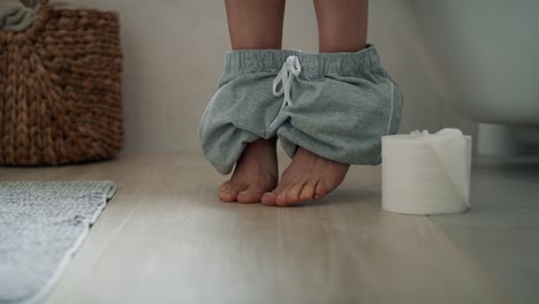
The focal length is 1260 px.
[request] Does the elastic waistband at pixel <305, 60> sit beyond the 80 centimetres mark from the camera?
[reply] yes
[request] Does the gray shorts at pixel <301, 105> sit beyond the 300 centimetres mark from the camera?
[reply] no
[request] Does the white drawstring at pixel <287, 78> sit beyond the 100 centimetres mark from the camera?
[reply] yes
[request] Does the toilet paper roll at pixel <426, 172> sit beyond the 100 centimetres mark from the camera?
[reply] yes
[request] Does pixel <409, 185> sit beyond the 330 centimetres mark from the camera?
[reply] no
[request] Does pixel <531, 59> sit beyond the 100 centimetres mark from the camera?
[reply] yes
